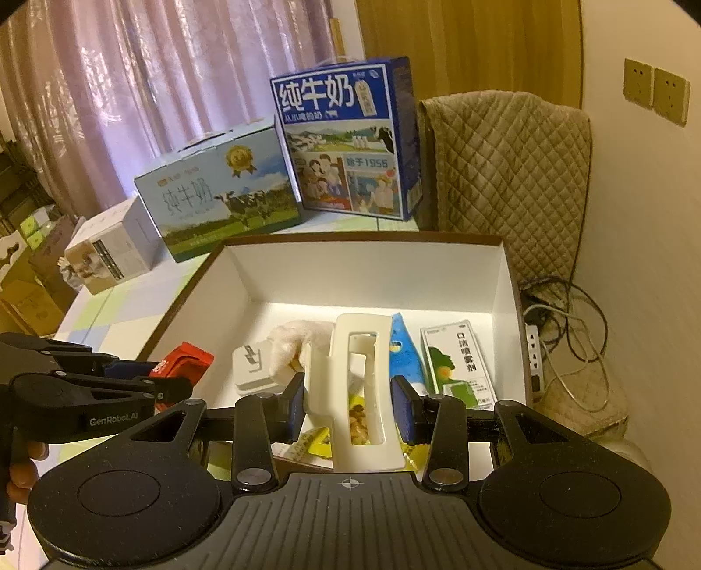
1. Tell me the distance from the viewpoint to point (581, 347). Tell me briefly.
The camera is separated from point (581, 347) by 66 centimeters.
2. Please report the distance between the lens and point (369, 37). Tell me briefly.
The distance between the lens and point (369, 37) is 45 centimeters.
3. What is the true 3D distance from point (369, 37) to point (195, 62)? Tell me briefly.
The distance from point (369, 37) to point (195, 62) is 106 centimeters.
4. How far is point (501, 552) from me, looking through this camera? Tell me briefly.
Looking through the camera, point (501, 552) is about 4 centimeters away.
